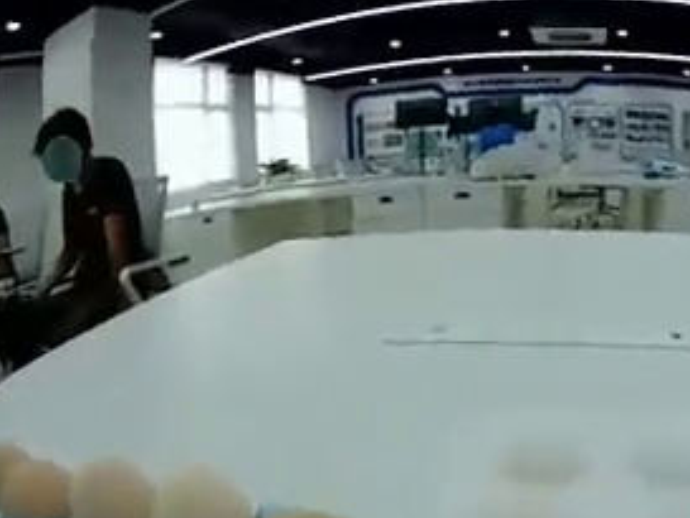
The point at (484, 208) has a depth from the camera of 8.4 feet.
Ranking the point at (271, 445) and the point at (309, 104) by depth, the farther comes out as the point at (309, 104).
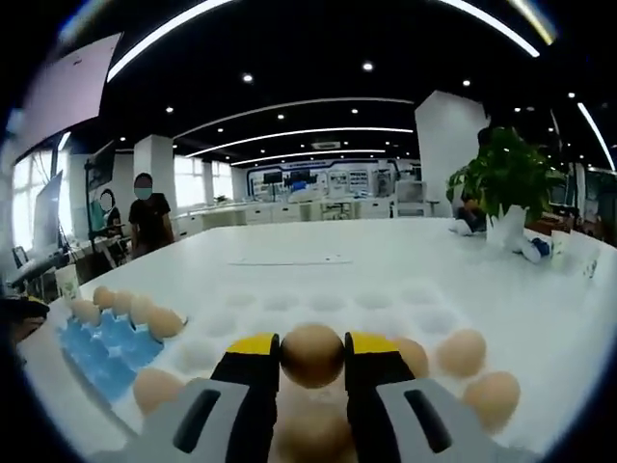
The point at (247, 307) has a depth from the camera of 0.7 feet.
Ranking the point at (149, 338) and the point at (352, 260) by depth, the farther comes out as the point at (352, 260).
